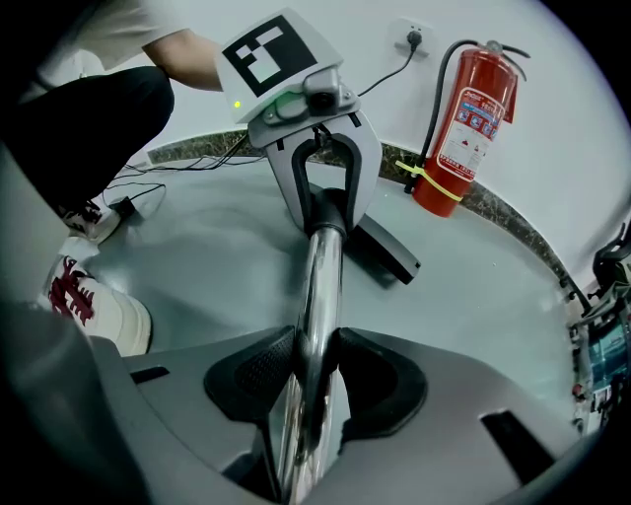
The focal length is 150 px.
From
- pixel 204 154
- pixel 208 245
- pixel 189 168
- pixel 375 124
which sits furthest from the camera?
pixel 204 154

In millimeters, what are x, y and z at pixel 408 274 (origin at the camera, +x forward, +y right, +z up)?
(155, 106, -25)

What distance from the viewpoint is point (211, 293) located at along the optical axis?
170 millimetres

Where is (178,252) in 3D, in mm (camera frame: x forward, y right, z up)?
(200, -235, 0)

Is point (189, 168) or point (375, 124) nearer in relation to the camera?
point (375, 124)

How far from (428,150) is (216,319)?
0.56 m

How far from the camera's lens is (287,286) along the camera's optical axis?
0.19 meters

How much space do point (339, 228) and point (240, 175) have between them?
37.5cm

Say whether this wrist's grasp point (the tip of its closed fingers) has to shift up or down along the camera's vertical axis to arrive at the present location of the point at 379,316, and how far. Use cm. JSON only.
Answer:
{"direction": "down", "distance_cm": 2.7}

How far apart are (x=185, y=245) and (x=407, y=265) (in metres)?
0.34

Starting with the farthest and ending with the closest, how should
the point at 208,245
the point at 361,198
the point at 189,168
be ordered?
the point at 189,168, the point at 208,245, the point at 361,198

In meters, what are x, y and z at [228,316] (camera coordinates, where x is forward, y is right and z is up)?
(0.157, -0.107, -0.076)

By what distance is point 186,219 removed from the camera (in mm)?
247

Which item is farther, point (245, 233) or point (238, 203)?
point (238, 203)

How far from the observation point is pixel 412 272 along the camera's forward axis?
0.15 meters

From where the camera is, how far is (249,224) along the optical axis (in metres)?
0.25

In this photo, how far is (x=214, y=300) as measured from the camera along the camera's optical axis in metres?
0.17

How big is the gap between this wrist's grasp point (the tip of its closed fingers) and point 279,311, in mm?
74

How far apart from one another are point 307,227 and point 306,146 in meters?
0.08

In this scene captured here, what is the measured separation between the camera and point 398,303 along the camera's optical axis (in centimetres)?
18.4

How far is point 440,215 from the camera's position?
0.33 metres

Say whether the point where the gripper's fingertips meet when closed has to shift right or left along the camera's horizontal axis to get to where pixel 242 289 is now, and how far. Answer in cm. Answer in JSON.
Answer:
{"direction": "left", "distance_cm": 9.0}

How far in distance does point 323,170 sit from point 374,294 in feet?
1.21

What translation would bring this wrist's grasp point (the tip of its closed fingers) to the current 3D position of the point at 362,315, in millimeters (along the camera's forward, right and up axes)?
(66, 63, -24)

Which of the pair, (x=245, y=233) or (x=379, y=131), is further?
(x=379, y=131)

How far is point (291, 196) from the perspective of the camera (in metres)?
0.14

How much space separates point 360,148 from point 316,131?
0.141 feet
